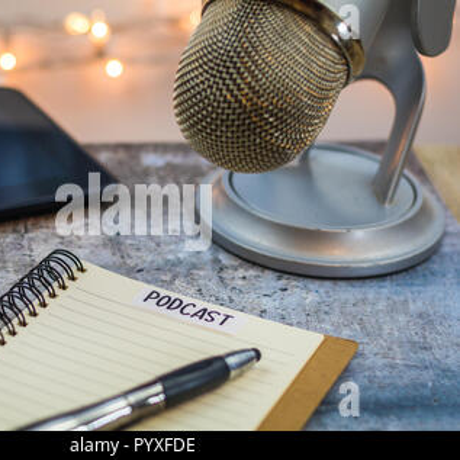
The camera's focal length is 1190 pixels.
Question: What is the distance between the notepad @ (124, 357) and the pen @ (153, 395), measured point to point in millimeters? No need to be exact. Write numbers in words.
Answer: Thirty-three millimetres.

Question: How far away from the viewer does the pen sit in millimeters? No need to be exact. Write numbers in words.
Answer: Four hundred fifty-six millimetres.

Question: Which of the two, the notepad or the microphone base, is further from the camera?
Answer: The microphone base.

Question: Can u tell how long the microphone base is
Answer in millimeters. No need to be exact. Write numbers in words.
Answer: One hundred seventeen millimetres.

